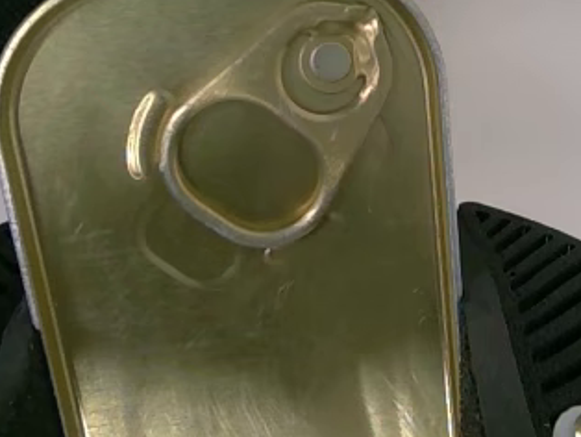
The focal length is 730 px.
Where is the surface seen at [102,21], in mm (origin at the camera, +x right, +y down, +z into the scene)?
(-22, -23, 86)

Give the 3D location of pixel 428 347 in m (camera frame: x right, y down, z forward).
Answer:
(0.018, 0.017, 0.096)

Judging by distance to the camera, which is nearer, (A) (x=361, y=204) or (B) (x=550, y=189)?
(A) (x=361, y=204)

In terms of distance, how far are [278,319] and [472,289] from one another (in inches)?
1.00

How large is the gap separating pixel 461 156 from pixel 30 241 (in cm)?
17.8

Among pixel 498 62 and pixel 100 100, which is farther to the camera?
pixel 498 62

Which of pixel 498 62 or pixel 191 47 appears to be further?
pixel 498 62

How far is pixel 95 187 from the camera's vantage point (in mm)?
90

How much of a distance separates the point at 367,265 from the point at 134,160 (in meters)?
0.03

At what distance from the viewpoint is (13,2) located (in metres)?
0.21

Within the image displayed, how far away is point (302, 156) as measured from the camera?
0.297 ft

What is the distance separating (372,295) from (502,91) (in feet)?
0.55

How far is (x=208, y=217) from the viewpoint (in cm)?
9.0

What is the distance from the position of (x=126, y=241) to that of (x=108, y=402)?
0.02 m

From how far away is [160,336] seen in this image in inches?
3.71

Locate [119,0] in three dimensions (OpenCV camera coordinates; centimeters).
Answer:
(-2.0, -2.6, 8.6)

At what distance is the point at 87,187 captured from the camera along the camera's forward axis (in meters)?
0.09

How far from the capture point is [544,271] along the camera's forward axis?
0.10 meters

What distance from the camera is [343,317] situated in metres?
0.10

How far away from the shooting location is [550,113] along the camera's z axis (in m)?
0.24
